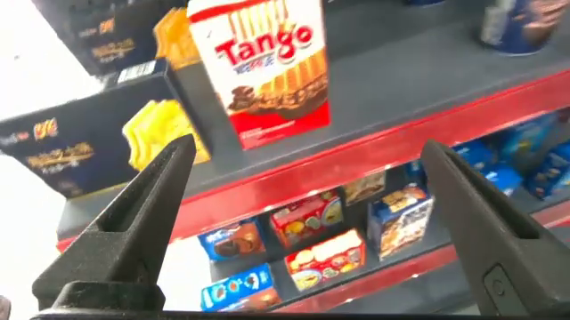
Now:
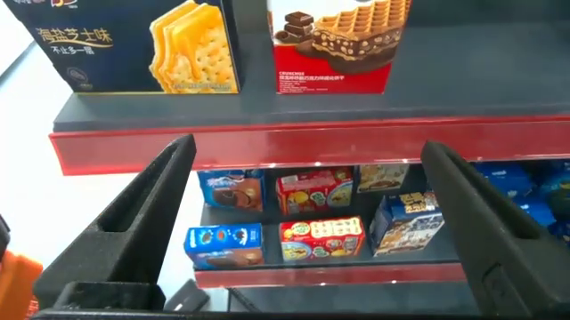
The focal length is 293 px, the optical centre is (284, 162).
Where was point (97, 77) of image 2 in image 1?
[85, 182]
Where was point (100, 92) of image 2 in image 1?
[90, 193]
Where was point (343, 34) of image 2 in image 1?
[281, 91]
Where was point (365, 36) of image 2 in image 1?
[300, 87]
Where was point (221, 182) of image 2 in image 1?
[219, 236]
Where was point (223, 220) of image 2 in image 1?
[231, 271]
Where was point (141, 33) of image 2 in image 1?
[115, 137]
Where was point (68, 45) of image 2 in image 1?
[55, 164]
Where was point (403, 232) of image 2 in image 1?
[396, 230]
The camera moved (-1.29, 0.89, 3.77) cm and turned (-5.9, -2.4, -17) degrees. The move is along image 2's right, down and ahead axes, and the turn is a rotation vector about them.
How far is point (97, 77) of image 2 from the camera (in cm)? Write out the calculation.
Same point in image 1: (85, 182)
Lens distortion: small
Without the rotation = (85, 182) rotated by (5.9, 2.4, 17) degrees = (108, 96)
Disparity in y = 96 - 77 = 19 px
Pixels from centre = 96 - 162 = -66 px
Depth = (focal length × move down - pixels from centre × move ahead) / disparity = (293 × 0.89 - (-66) × 3.77) / 19 = (260.77 - (-248.82)) / 19 = 509.59 / 19 = 26.8 cm
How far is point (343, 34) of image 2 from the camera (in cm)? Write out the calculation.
Same point in image 1: (281, 91)
Lens distortion: small
Without the rotation = (281, 91) rotated by (5.9, 2.4, 17) degrees = (319, 63)
Disparity in y = 63 - 34 = 29 px
Pixels from centre = 63 - 162 = -99 px
Depth = (focal length × move down - pixels from centre × move ahead) / disparity = (293 × 0.89 - (-99) × 3.77) / 29 = (260.77 - (-373.23)) / 29 = 634 / 29 = 21.9 cm
